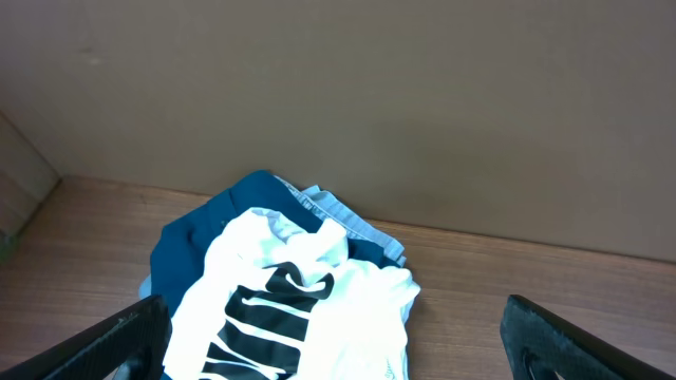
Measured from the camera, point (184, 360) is 335 mm away.
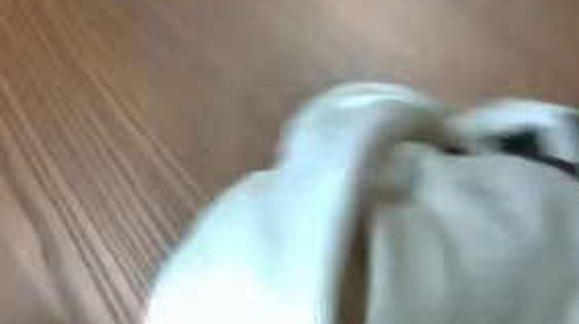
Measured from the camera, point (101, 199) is 455 mm away.
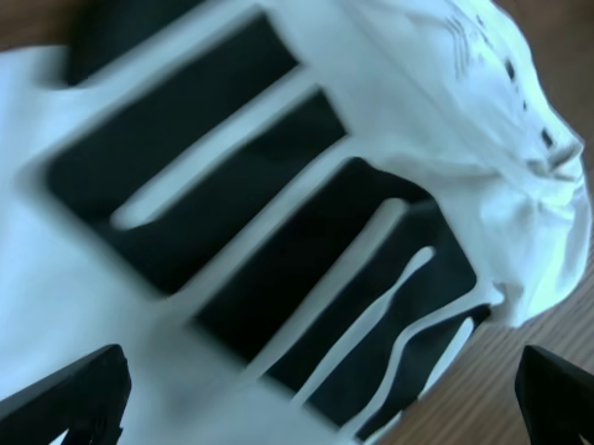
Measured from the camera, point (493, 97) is 208 mm away.
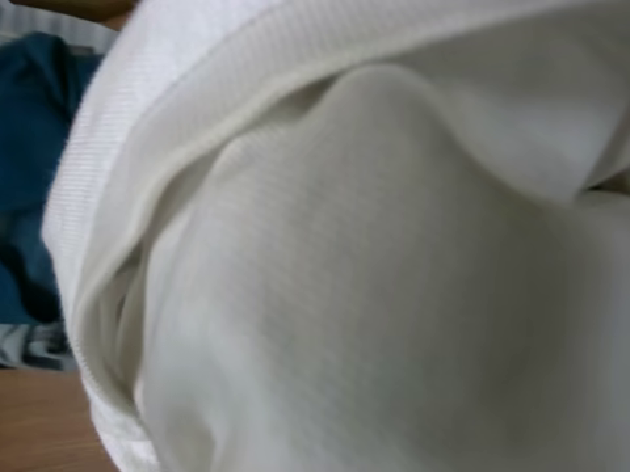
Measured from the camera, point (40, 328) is 302 mm away.
